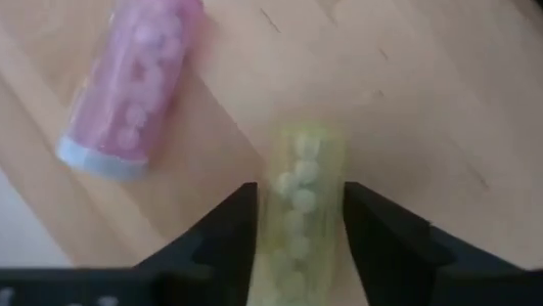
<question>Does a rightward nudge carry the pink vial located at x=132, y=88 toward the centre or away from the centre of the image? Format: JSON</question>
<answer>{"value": "toward the centre"}</answer>
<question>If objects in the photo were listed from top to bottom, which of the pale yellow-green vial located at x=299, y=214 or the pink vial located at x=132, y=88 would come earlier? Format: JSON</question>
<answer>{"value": "the pink vial"}</answer>
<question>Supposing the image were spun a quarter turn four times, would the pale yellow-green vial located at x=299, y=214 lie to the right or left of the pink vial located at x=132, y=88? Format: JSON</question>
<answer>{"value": "right"}</answer>
